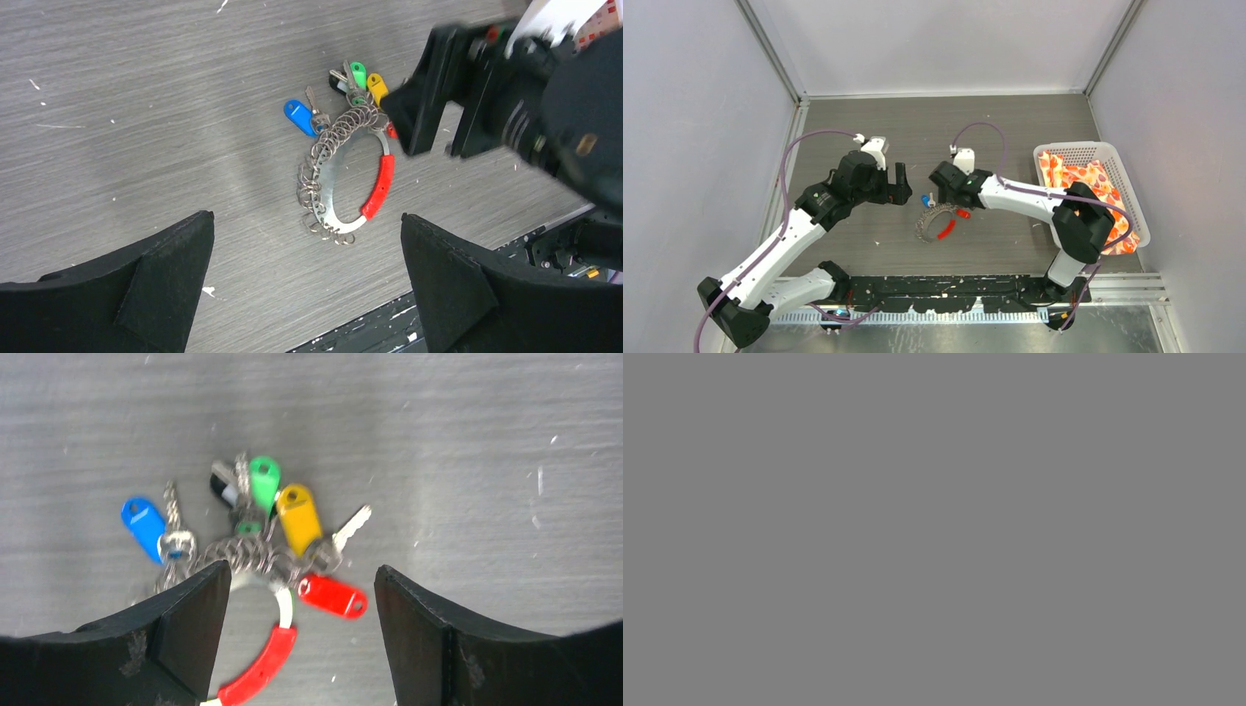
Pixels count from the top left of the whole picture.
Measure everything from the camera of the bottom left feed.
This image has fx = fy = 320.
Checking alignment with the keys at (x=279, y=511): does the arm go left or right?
Left

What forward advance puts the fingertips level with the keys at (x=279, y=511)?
5.7 centimetres

